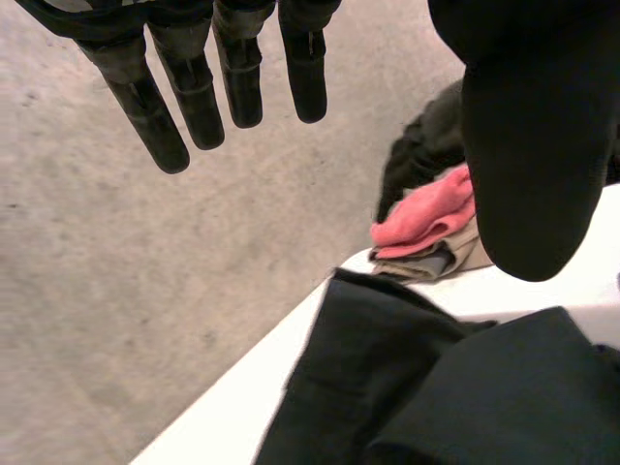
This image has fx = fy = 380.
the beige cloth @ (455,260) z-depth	563 millimeters.
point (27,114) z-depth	602 millimeters.
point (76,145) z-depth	637 millimeters.
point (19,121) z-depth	593 millimeters.
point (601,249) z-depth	446 millimeters.
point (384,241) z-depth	656 millimeters.
